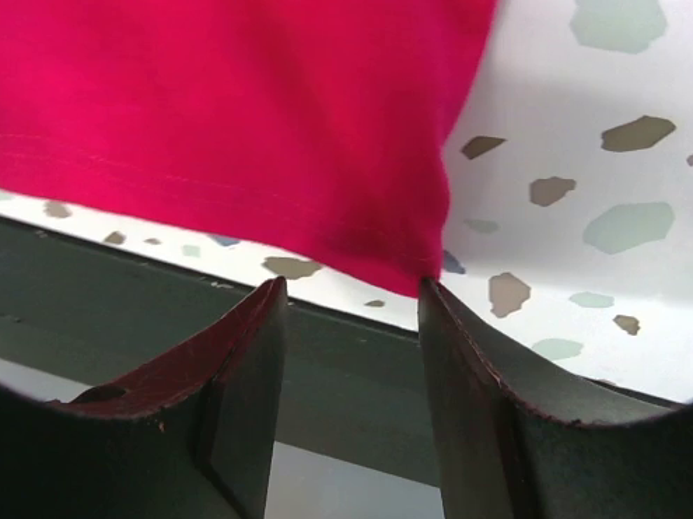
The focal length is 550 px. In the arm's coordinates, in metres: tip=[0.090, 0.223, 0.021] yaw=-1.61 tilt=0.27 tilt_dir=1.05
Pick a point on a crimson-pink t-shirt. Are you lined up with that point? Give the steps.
Crimson-pink t-shirt: pixel (241, 60)
Where the gripper would land: (362, 261)
Gap right in the image ≈ -0.027 m
Gap up in the image ≈ 0.059 m
Image right, in the arm's axes = (cos(yaw), sin(yaw)) = (cos(-1.61), sin(-1.61)) = (-0.039, -0.999)
Image up, in the arm's axes = (-sin(yaw), cos(yaw)) = (0.999, -0.039)
Move = gap right × image right + gap up × image up = -0.027 × (-0.039, -0.999) + 0.059 × (0.999, -0.039) = (0.060, 0.025) m
Goal = tip + move = (0.090, 0.223) + (0.060, 0.025) = (0.150, 0.248) m
Distance to move = √(0.060² + 0.025²) = 0.065 m
Lined up (within 0.02 m)? 0.065 ≥ 0.02, so no
